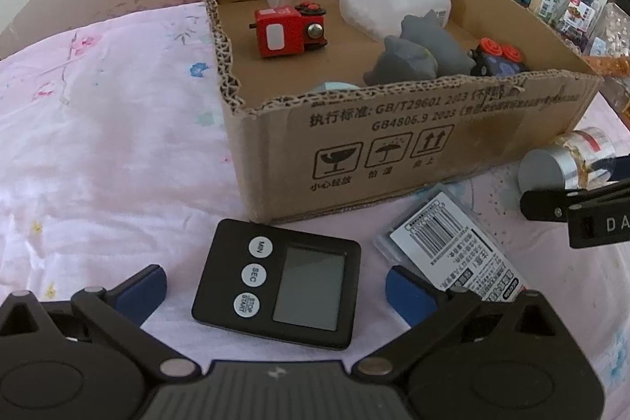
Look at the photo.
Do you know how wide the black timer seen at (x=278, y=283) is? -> About 6.8 cm across.
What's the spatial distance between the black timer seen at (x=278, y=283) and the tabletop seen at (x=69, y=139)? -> Estimated: 17.0 cm.
